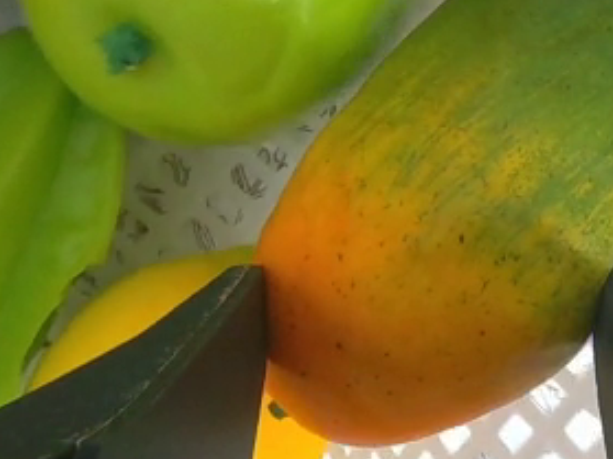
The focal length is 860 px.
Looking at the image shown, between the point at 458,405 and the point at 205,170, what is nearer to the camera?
the point at 458,405

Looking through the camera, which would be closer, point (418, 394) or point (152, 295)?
point (418, 394)

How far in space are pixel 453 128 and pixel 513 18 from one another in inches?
0.87

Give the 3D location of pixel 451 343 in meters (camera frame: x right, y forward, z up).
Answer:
(0.022, 0.129, -0.017)

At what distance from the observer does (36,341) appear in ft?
0.644

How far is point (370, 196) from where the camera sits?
130mm

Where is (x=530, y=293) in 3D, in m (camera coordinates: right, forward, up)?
(0.033, 0.126, -0.010)

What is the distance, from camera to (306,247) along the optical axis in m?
0.135

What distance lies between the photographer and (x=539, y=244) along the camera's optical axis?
0.124 meters

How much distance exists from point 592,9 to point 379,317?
0.192 feet

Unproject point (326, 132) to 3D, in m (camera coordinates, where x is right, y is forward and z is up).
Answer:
(0.004, 0.142, 0.016)

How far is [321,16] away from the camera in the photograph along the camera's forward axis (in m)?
0.156

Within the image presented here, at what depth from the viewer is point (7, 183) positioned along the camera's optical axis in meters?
0.186

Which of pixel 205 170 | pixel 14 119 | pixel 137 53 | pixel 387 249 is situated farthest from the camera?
pixel 205 170

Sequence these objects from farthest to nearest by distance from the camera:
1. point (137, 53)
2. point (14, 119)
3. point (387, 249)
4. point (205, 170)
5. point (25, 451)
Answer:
point (205, 170) → point (14, 119) → point (137, 53) → point (387, 249) → point (25, 451)

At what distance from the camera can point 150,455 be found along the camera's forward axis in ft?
0.296

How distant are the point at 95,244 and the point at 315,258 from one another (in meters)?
0.077

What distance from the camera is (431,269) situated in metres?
0.126

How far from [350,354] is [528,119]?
0.148ft

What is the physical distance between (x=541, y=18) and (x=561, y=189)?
1.12 inches

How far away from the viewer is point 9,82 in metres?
0.187

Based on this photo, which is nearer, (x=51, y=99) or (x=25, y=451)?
(x=25, y=451)

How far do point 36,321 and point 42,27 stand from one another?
0.207 ft
